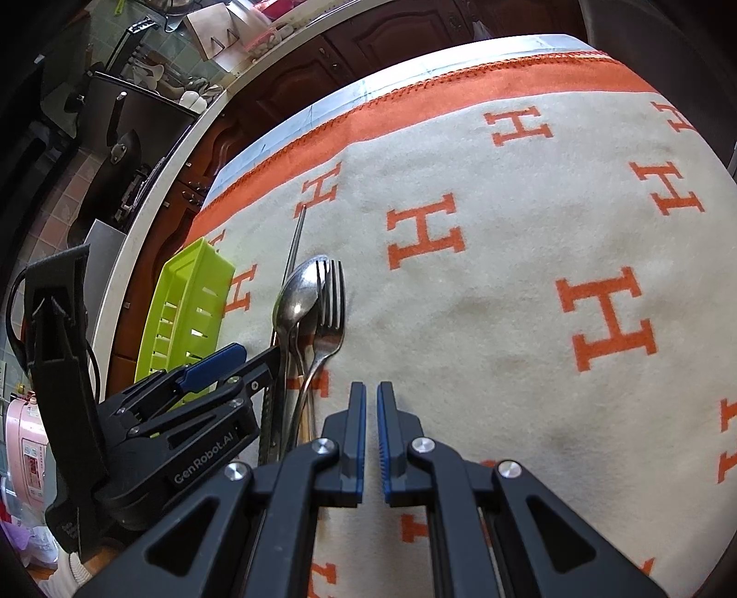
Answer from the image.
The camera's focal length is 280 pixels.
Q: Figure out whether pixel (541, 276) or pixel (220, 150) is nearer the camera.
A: Pixel (541, 276).
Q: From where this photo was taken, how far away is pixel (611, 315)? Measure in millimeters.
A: 93 mm.
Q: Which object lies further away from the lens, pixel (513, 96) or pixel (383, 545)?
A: Pixel (513, 96).
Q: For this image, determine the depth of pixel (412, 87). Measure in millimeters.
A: 221 mm.
